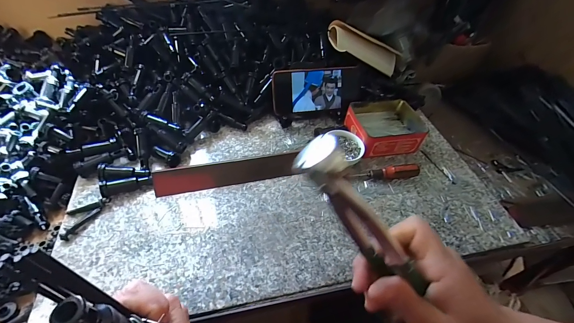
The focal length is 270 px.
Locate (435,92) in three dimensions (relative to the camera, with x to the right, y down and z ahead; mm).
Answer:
(355, -164, 642)

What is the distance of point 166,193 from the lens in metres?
0.39

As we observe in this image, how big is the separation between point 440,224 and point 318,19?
0.49 metres

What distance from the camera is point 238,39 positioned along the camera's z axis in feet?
1.76

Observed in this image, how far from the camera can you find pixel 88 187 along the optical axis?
38.6 centimetres

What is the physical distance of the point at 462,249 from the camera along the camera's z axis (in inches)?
14.89

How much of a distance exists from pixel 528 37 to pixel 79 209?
957mm

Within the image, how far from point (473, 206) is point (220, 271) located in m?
0.40

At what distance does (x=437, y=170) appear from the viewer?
18.89 inches

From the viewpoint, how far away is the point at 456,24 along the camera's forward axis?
0.65m

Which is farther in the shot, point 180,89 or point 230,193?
point 180,89

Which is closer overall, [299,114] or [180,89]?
[180,89]

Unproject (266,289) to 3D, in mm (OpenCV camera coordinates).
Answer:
(-24, 151, 316)

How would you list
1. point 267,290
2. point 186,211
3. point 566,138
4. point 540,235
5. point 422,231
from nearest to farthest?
point 422,231 < point 267,290 < point 186,211 < point 540,235 < point 566,138

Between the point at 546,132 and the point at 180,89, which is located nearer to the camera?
the point at 180,89

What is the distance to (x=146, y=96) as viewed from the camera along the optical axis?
45.5 centimetres

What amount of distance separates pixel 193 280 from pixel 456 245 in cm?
35.8

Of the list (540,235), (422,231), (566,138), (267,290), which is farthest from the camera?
(566,138)

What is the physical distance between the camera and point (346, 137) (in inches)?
18.92

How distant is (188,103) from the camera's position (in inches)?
18.80

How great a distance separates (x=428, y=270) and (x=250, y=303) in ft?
0.67

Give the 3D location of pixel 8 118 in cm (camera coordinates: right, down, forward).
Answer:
(-42.1, -6.6, 40.7)

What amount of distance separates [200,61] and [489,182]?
1.945ft
